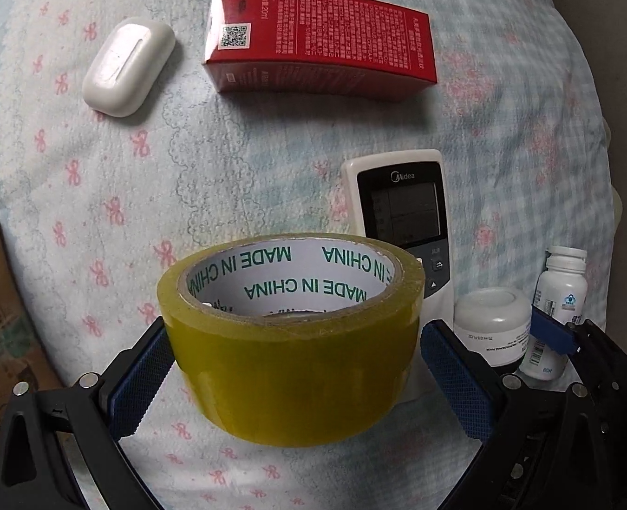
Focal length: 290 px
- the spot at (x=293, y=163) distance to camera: 175mm.
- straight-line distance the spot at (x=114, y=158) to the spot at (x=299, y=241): 124mm.
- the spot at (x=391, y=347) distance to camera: 81mm.
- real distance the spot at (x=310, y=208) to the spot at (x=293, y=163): 31mm.
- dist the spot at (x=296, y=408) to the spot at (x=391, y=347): 34mm.
